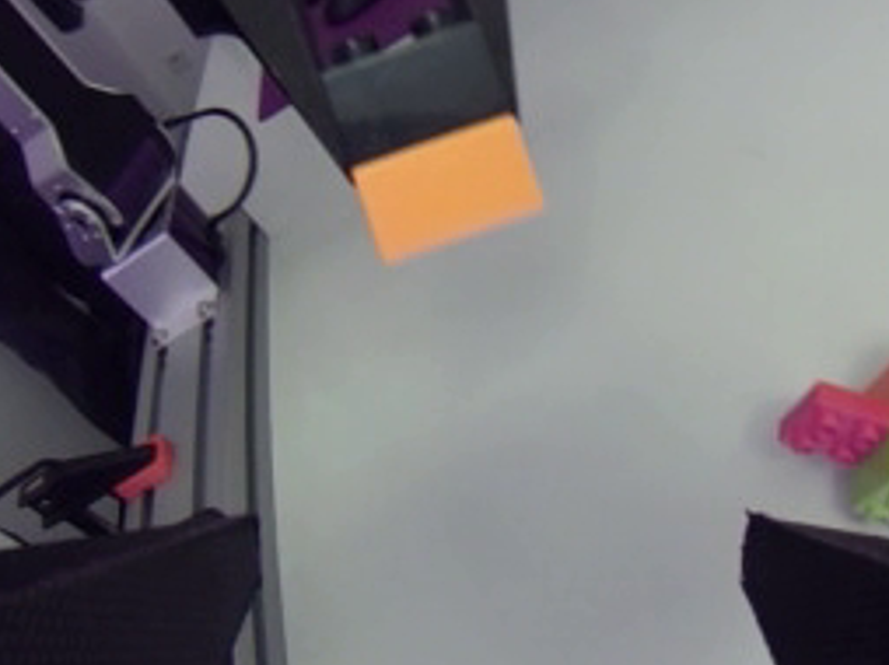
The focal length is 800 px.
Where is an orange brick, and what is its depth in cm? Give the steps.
Position in the image: (446, 190)
Edges: (364, 217), (529, 160)
Apparent size = √((529 − 364)² + (217 − 160)²) = 175 px
Real size ≈ 3.2 cm
Depth = focal length × real size / apparent size = 800 × 3.2 / 175 = 14.6 cm
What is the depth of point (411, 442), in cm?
39.3
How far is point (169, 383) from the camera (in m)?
0.453
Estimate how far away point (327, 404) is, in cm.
43.7
